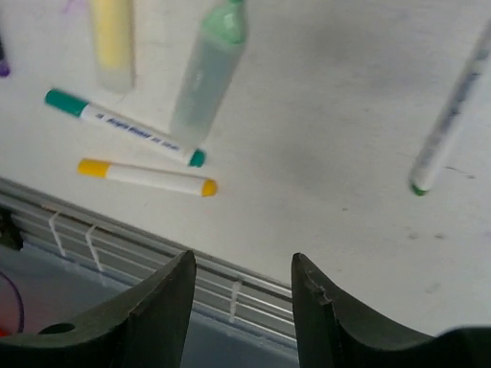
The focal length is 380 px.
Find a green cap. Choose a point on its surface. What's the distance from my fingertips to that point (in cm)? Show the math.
Where the fingertips would meet: pixel (242, 261), depth ~ 14.9 cm
Green cap: pixel (57, 98), depth ~ 26.7 cm
Ahead = object depth - fingertip depth = 26.7 - 14.9 = 11.8 cm
Right of the fingertips ~ -13.8 cm
Down from the fingertips ~ -10.4 cm
Total distance = sqrt(ahead**2 + right**2 + down**2) = sqrt(11.8**2 + (-13.8)**2 + (-10.4)**2) = 20.9 cm
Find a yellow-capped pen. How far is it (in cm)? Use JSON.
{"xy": [188, 184], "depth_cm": 27.9}
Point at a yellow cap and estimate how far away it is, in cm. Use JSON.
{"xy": [92, 168], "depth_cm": 30.4}
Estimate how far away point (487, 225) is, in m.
0.222
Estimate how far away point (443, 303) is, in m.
0.278
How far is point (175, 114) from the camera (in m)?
0.246
